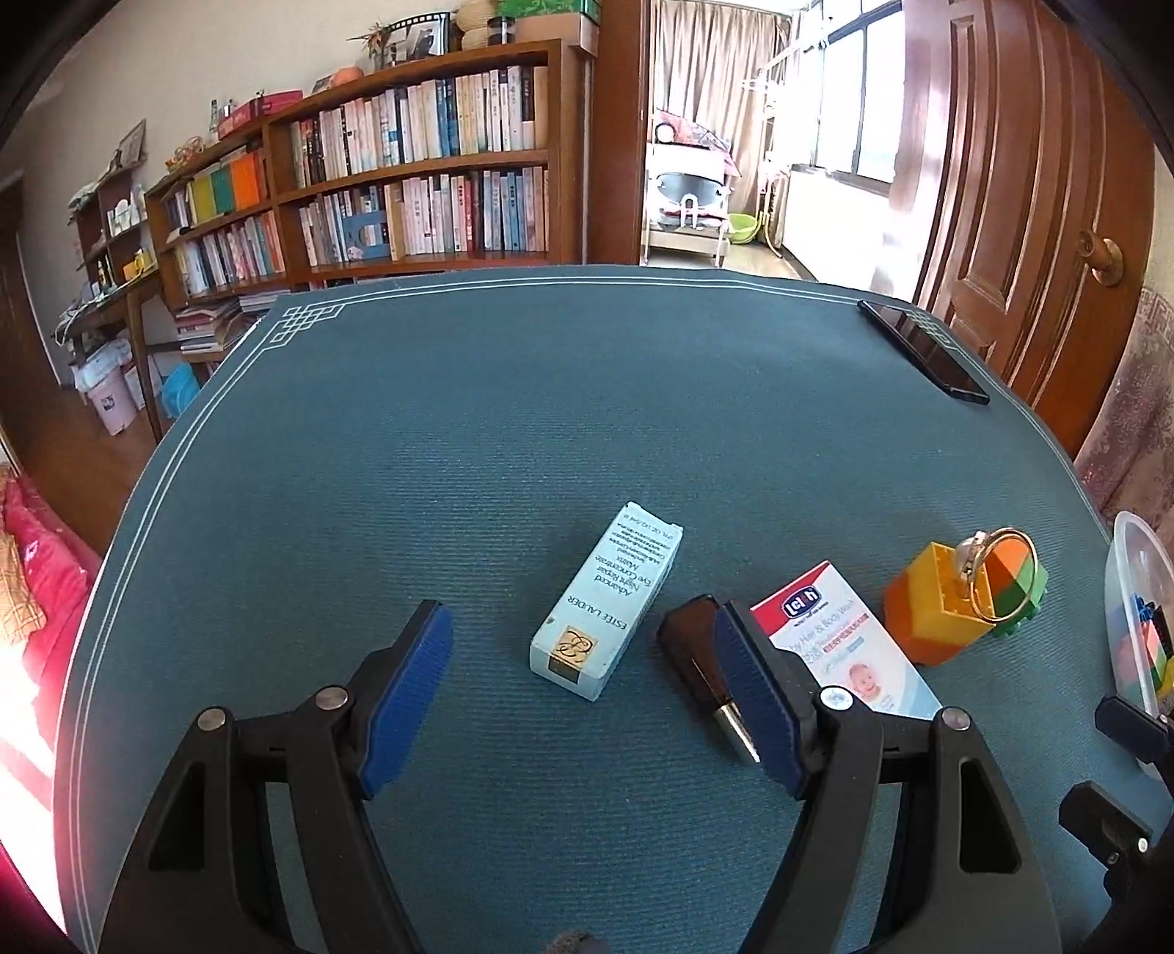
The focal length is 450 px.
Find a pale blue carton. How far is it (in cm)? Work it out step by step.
Location: (608, 596)
Edges: (572, 580), (642, 619)
Size in pixels = √((642 − 572)² + (619 − 580)²) = 80 px
Physical size ≈ 2.5 cm
Depth = focal length × physical size ÷ size in pixels = 450 × 2.5 ÷ 80 = 14.1 cm
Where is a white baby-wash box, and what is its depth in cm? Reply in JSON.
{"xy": [843, 649], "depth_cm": 12.3}
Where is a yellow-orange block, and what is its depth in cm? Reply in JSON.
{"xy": [932, 613], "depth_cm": 11.8}
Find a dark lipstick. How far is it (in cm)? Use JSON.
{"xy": [704, 674], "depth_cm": 12.8}
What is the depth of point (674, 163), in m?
3.223
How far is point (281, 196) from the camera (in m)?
0.824
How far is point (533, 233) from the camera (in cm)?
91.7
